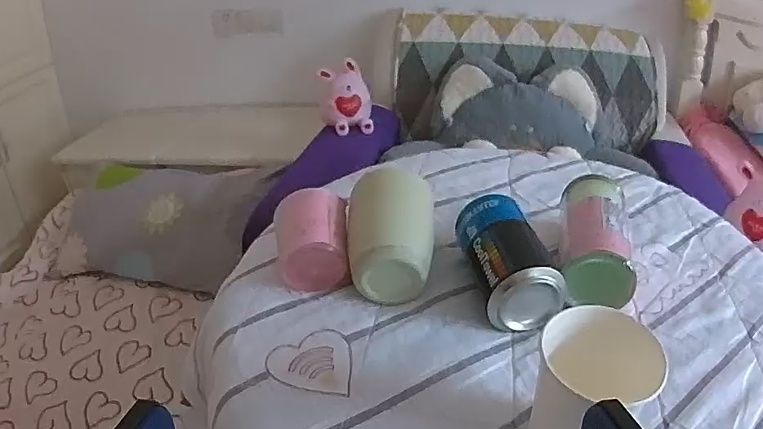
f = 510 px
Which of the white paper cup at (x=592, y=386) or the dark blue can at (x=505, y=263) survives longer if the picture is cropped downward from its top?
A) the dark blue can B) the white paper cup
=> B) the white paper cup
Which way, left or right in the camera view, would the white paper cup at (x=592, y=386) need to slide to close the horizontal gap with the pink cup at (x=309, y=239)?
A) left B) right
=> A) left
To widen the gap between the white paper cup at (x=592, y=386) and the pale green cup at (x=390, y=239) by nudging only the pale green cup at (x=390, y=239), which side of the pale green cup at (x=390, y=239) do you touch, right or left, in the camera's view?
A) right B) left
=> A) right
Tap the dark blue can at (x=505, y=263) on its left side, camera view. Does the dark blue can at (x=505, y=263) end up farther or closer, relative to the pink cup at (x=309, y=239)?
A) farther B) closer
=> A) farther
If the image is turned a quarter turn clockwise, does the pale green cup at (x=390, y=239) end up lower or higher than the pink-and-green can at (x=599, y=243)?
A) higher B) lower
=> A) higher
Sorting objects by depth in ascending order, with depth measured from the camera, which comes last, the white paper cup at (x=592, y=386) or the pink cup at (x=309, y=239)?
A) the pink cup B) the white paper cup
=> A) the pink cup
